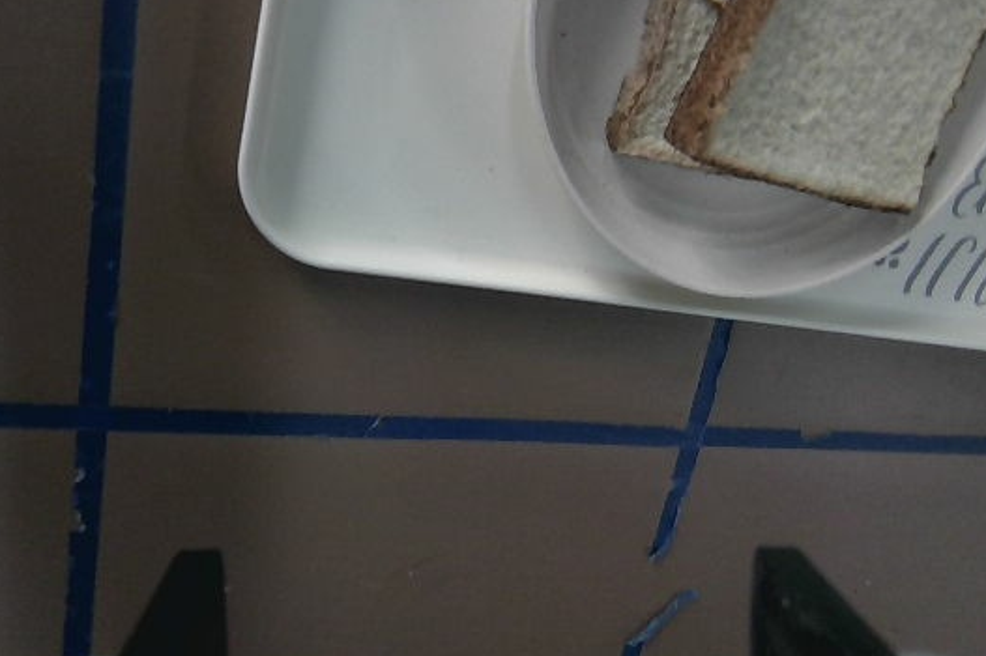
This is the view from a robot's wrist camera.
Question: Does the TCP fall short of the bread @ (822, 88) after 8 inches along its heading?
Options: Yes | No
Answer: No

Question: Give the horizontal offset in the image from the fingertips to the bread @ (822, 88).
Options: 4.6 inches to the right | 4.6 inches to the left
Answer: 4.6 inches to the right

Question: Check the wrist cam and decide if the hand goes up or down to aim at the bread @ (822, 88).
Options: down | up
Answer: up

